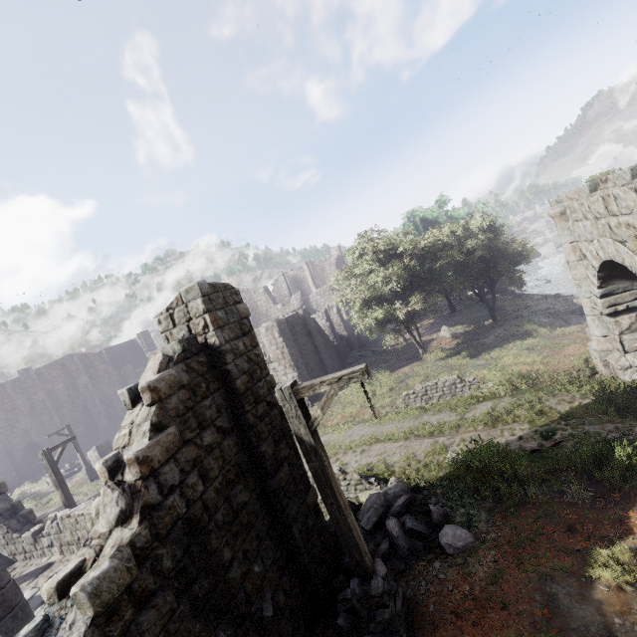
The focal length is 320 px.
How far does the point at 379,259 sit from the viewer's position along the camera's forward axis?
1806cm

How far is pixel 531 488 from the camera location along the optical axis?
23.7ft

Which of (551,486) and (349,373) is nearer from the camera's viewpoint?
(349,373)

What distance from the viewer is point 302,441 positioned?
5.21 metres

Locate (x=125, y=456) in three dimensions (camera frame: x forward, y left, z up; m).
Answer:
(4.39, 2.66, -1.90)

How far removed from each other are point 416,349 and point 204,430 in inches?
833

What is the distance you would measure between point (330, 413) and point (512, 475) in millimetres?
10531

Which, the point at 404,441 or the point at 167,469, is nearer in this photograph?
the point at 167,469

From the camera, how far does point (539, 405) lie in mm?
10055

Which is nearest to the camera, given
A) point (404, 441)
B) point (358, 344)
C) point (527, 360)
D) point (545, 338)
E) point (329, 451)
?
point (404, 441)

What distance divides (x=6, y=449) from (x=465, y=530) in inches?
1867

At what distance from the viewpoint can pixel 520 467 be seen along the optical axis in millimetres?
7859

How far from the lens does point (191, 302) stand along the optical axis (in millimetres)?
6379

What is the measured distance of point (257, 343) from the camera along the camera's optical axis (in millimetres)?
7469

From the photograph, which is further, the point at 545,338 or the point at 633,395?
the point at 545,338

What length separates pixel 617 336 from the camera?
9.80 meters

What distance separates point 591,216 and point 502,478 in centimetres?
717

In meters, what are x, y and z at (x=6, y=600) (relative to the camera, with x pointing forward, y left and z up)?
(6.54, 6.41, -5.80)

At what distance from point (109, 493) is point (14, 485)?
45166 mm

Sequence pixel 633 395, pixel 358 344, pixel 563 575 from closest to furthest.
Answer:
pixel 563 575, pixel 633 395, pixel 358 344

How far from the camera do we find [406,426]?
39.9ft

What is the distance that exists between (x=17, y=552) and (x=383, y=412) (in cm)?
1436

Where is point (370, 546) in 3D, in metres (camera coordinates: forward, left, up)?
(7.34, -1.20, -5.26)
